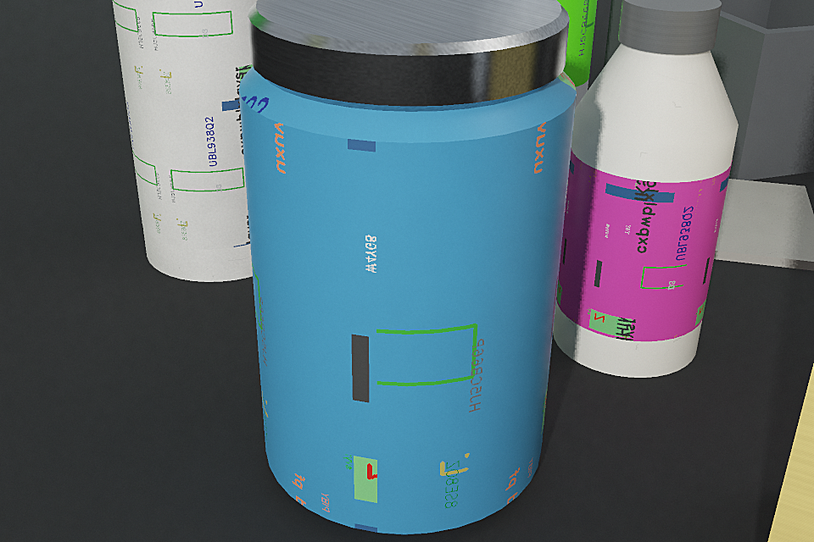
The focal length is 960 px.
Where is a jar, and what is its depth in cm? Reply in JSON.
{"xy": [405, 249], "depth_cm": 21.8}
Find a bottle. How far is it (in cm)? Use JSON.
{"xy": [645, 194], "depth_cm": 30.3}
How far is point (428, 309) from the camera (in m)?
0.23
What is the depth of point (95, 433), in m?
0.30
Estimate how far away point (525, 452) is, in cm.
26.8
